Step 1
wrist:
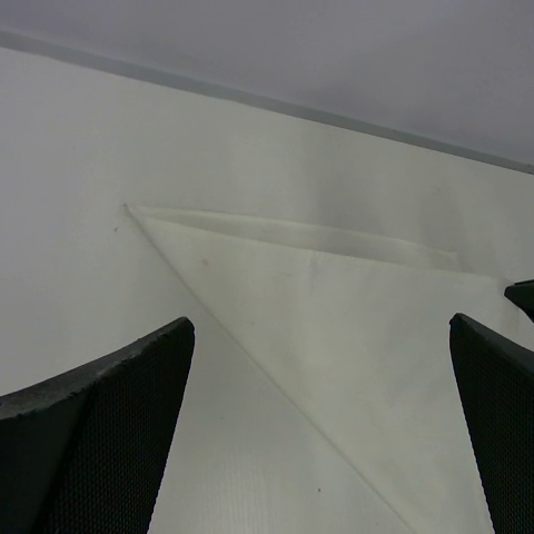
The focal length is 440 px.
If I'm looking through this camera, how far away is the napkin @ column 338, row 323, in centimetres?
About 55.7 cm.

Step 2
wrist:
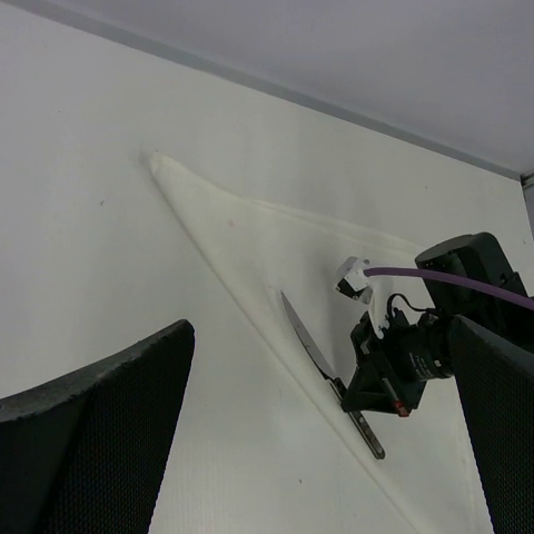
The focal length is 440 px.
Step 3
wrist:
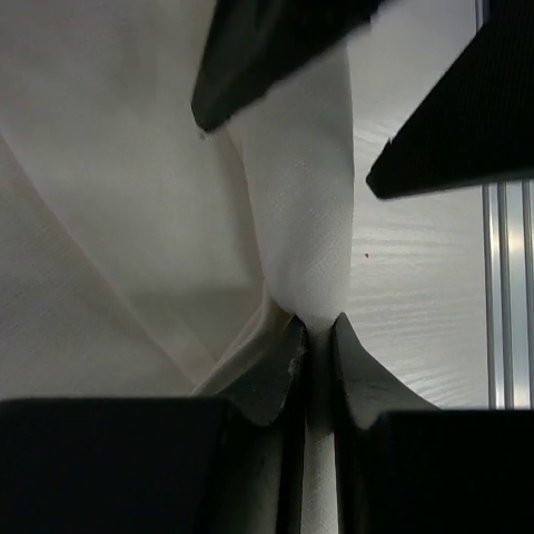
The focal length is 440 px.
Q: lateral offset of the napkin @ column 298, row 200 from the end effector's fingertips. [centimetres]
0.6 cm left.

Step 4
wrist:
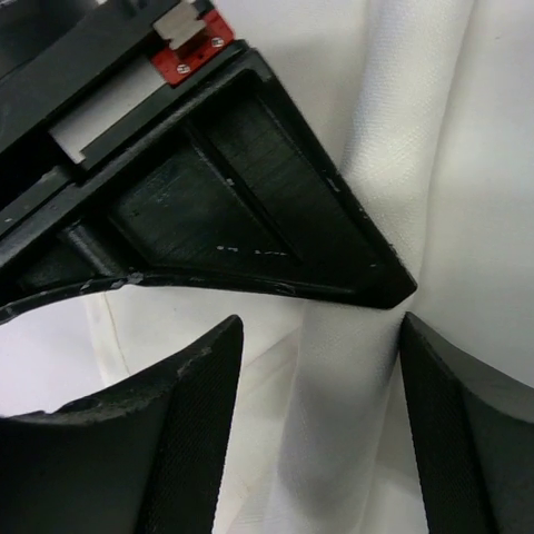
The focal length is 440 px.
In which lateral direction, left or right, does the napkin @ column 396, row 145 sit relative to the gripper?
Right.

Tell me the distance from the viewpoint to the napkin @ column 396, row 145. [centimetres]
About 13.8 cm.

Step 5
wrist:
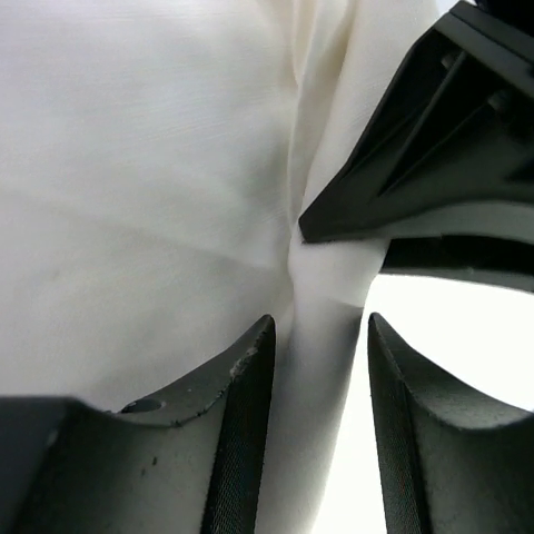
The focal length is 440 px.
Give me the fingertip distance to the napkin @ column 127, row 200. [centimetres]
About 7.2 cm.

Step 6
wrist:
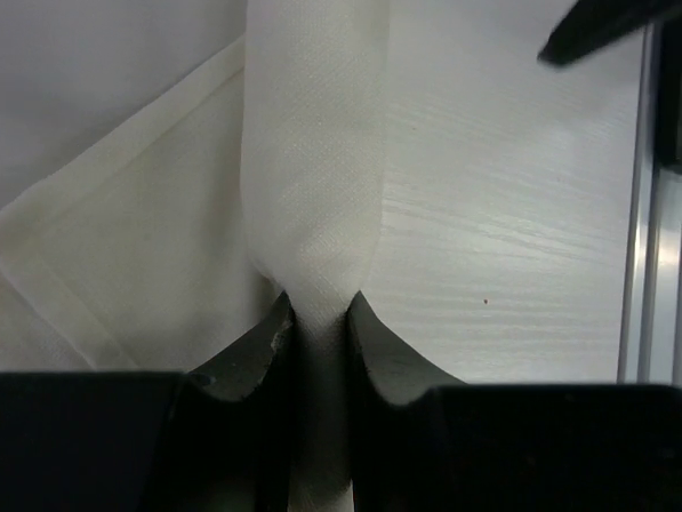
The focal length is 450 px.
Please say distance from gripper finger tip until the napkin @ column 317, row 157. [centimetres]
About 4.8 cm.

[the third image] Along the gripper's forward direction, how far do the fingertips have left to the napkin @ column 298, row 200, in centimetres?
About 2.2 cm.

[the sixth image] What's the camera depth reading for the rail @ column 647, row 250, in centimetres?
About 23.6 cm.

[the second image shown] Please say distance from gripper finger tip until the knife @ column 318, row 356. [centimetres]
About 38.3 cm.

